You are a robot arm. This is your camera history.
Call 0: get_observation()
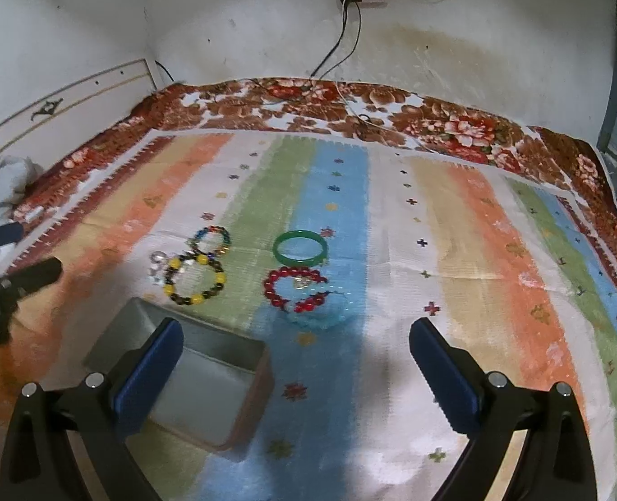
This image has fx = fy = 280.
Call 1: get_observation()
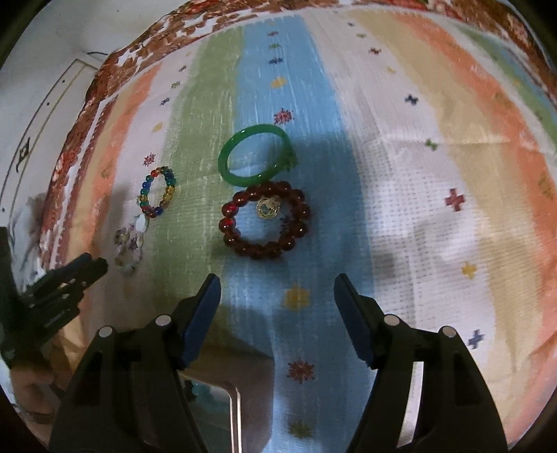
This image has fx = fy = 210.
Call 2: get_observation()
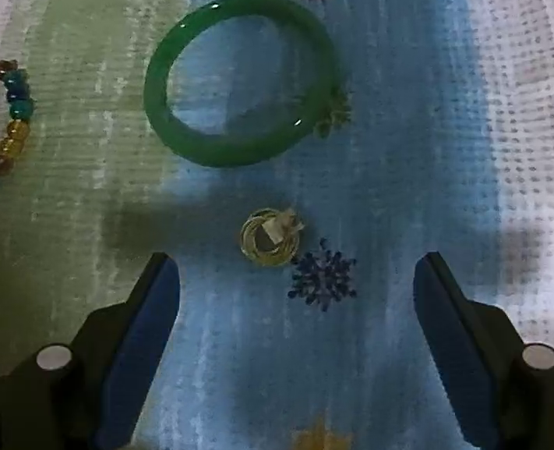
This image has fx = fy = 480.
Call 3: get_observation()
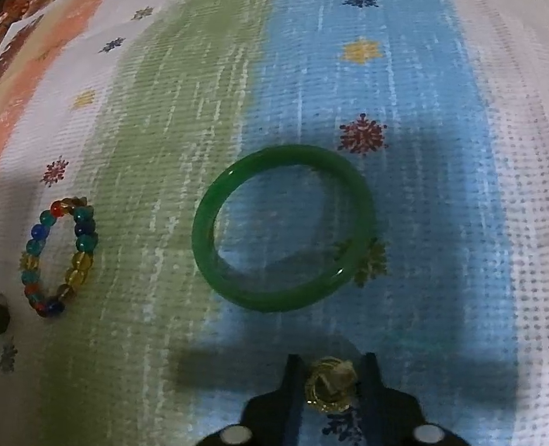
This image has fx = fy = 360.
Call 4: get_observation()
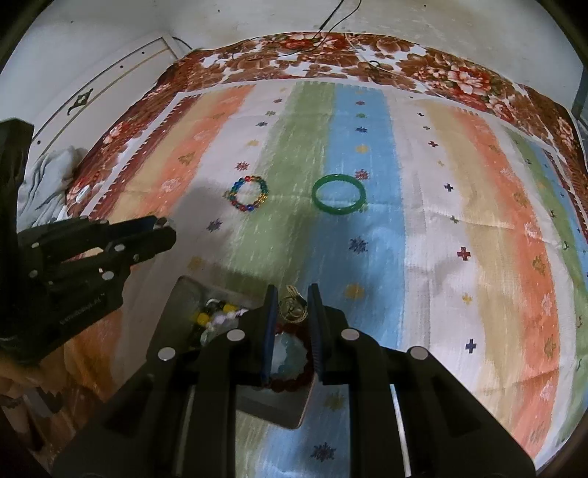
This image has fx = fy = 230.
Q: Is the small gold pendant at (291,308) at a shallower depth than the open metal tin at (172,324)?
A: Yes.
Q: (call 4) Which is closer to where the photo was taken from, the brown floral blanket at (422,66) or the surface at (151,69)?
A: The closer one is the brown floral blanket at (422,66).
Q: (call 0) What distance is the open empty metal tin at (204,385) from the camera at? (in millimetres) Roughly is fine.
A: Close to 230 millimetres.
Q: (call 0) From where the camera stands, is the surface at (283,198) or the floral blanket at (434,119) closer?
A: The surface at (283,198).
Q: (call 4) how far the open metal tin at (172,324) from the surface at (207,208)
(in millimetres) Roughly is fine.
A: About 184 millimetres apart.
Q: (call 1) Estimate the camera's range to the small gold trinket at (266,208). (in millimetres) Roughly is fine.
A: I'd estimate 181 millimetres.
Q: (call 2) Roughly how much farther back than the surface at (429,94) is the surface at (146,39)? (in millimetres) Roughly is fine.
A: 29 millimetres, approximately.
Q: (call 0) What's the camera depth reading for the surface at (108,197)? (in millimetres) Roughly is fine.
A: Its depth is about 470 millimetres.
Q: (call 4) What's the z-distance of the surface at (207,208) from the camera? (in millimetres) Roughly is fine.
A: Approximately 319 millimetres.
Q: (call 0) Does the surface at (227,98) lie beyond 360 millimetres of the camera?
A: Yes.
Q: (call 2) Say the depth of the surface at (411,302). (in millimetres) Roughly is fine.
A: Roughly 150 millimetres from the viewpoint.
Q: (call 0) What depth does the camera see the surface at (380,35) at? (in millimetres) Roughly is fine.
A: About 768 millimetres.
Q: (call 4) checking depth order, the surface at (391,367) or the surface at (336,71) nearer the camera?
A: It's the surface at (391,367).
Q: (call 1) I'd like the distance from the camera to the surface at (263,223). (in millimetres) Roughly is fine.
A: It's roughly 178 millimetres from the lens.
